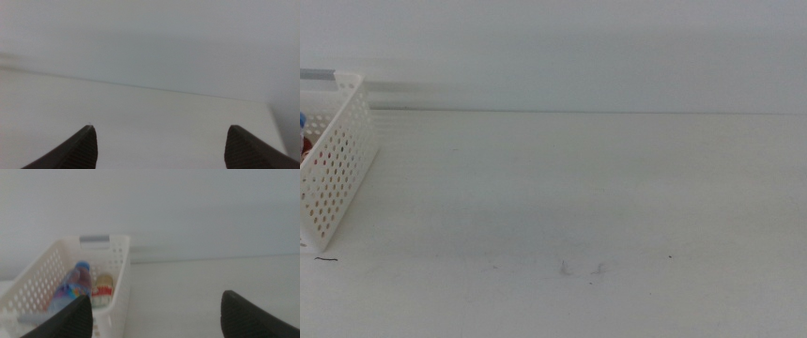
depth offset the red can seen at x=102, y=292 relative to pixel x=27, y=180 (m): -0.082
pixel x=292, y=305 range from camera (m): 0.456
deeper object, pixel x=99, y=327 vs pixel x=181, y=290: pixel x=181, y=290
